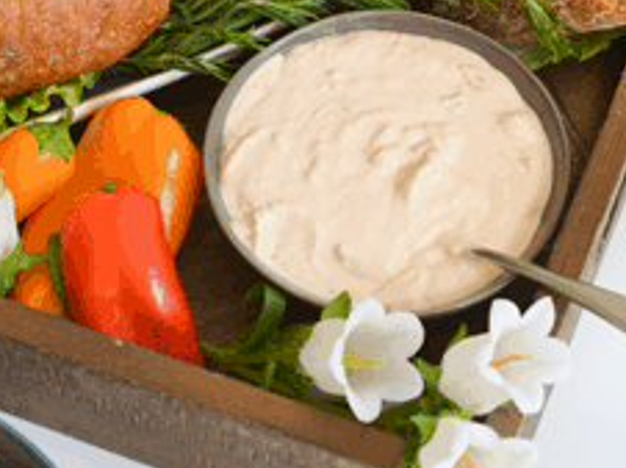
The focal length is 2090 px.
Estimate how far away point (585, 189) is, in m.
0.610
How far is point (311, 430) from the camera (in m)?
0.558
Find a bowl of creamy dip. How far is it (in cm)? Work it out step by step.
Location: (386, 162)
Edge pixels: (206, 159), (566, 162)
Size in pixels = sqrt((566 - 206)^2 + (162 - 159)^2) = 360 px
Physical size ≈ 10.8 cm
Distance = focal length * physical size / size in pixels = 2090 * 10.8 / 360 = 62.7 cm
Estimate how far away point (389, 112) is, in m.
0.634
